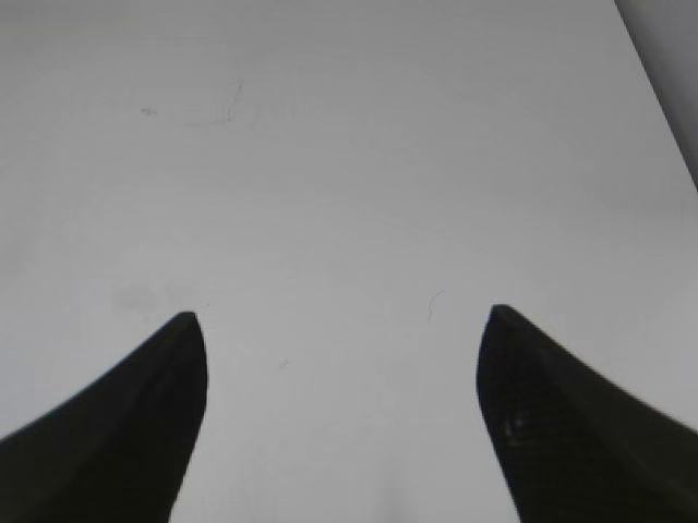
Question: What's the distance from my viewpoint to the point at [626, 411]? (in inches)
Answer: 3.1 in

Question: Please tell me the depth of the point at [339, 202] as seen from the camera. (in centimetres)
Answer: 37.2 cm

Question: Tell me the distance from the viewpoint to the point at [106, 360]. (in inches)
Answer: 12.2 in

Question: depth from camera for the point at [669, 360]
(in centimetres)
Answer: 32.4 cm

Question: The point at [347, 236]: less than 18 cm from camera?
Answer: no

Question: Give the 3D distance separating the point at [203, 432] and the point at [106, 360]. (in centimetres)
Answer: 7.2 cm

